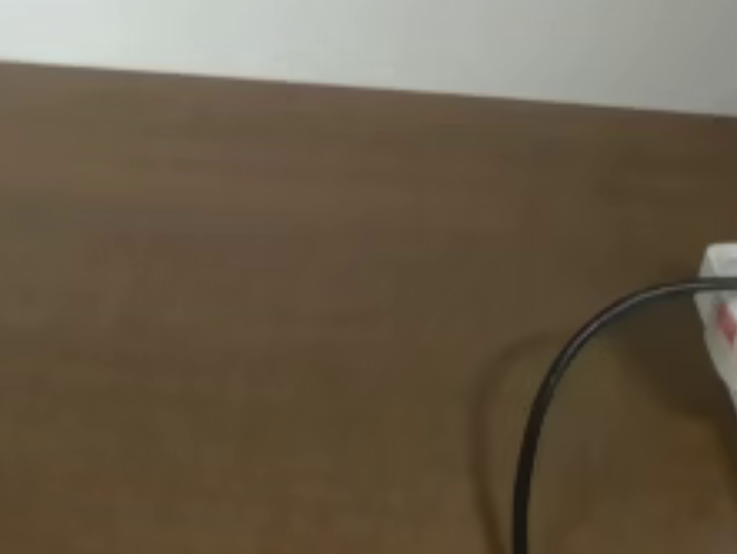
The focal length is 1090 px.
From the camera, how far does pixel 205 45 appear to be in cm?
60.9

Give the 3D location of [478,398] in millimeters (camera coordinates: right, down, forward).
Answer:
(38, 43, 393)

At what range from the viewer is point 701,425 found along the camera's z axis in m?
0.392

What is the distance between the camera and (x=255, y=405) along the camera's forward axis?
0.378 metres

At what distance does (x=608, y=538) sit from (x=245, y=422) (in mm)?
122

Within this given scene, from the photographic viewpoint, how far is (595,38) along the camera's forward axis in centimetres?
60.5

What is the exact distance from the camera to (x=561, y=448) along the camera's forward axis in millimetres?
375

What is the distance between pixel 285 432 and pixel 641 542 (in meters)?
0.117

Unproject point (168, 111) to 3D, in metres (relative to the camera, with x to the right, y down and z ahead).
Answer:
(-0.109, -0.089, 0.575)

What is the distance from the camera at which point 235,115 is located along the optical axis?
57.8 centimetres

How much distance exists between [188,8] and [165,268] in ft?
0.698

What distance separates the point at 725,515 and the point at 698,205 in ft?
0.707

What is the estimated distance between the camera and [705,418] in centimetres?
39.4

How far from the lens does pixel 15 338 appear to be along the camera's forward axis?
1.298 ft

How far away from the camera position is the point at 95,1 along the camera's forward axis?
0.595 m

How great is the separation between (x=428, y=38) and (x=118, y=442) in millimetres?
333

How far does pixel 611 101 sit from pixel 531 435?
1.059 ft

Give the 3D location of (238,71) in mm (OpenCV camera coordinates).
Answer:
(-76, -119, 618)
